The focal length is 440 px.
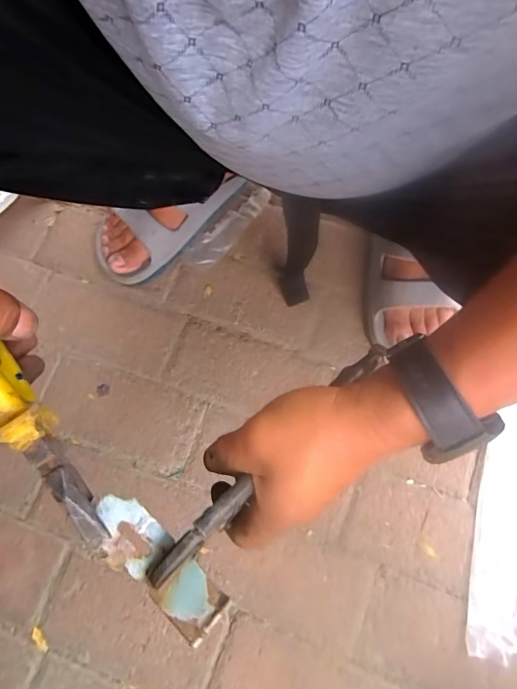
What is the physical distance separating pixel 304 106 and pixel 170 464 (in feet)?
1.415

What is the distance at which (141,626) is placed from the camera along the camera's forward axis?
0.476 metres

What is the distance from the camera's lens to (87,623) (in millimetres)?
472

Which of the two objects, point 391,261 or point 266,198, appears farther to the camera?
point 266,198

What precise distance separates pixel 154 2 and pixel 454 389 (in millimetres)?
216

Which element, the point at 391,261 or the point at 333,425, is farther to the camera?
the point at 391,261

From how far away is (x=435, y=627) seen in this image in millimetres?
475

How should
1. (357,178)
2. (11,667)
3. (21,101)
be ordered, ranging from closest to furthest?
1. (357,178)
2. (21,101)
3. (11,667)

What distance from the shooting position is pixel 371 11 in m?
0.157

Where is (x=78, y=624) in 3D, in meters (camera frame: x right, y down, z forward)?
(-0.194, 0.303, 0.471)

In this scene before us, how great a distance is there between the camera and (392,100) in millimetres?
182

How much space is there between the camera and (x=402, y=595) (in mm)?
485

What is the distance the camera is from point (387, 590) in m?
0.486

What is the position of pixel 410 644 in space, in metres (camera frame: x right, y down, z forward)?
(0.164, 0.324, 0.470)

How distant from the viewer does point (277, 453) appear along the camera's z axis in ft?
0.792

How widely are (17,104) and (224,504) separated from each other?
0.327 meters

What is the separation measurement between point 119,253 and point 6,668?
18.93 inches

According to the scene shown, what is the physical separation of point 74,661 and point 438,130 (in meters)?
0.580

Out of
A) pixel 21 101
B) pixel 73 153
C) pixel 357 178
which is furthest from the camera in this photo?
pixel 73 153

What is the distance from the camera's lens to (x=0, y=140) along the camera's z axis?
0.331m

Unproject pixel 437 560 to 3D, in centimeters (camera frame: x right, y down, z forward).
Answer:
(20.4, 24.5, 49.5)

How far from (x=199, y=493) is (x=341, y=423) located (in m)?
0.330

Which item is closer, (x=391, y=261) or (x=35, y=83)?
(x=35, y=83)
